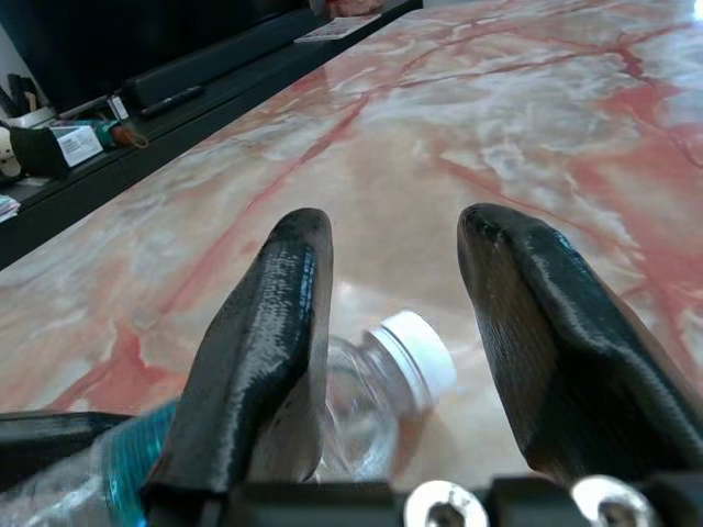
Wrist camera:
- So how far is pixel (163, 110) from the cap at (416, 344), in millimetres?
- 1143 millimetres
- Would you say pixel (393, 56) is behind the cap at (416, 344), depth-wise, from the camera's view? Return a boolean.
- true
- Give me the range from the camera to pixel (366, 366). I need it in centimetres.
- 14.4 centimetres
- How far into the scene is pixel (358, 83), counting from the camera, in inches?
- 18.6 inches
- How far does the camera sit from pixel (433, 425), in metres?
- 0.147 metres
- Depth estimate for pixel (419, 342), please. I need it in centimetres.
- 14.0 centimetres
